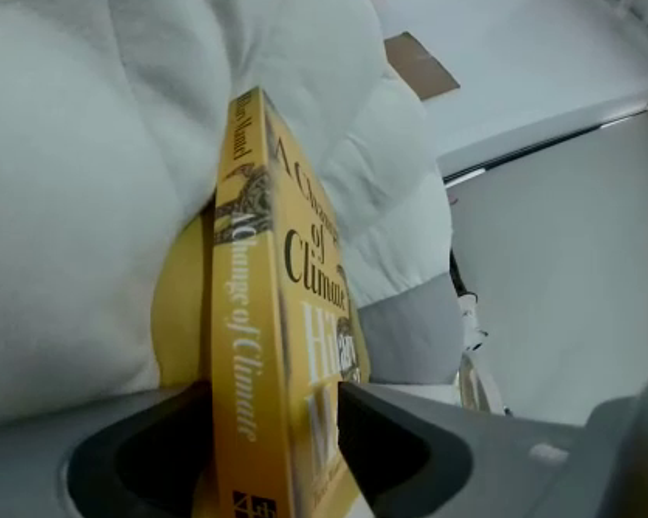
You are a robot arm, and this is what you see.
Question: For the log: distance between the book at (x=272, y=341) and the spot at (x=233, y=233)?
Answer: That's roughly 5.1 centimetres.

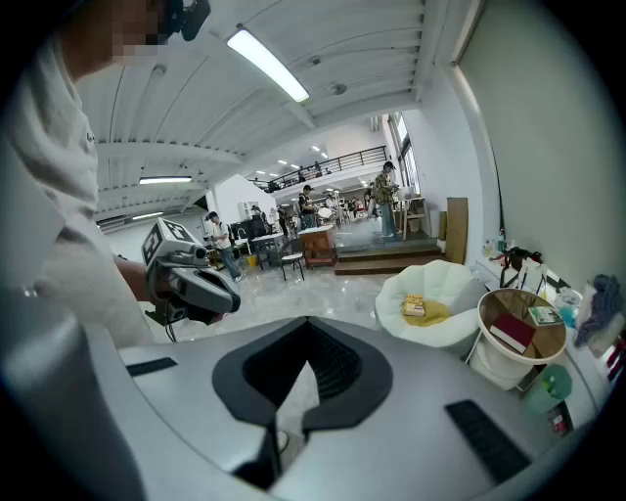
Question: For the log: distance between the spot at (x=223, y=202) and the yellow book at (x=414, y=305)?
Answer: That's roughly 542.5 centimetres.

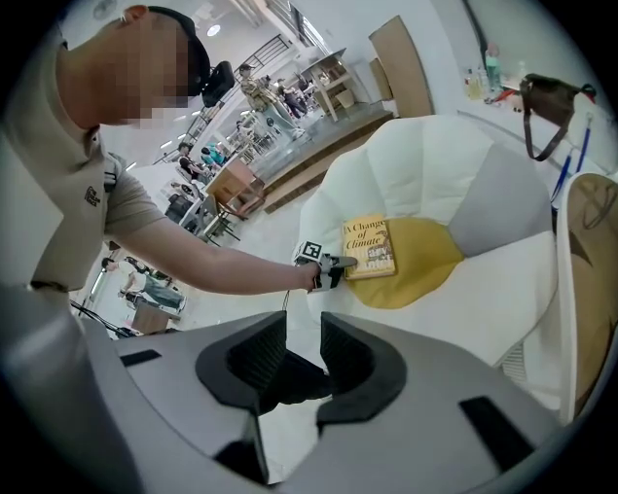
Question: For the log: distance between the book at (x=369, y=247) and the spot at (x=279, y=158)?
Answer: That's roughly 231.2 centimetres.

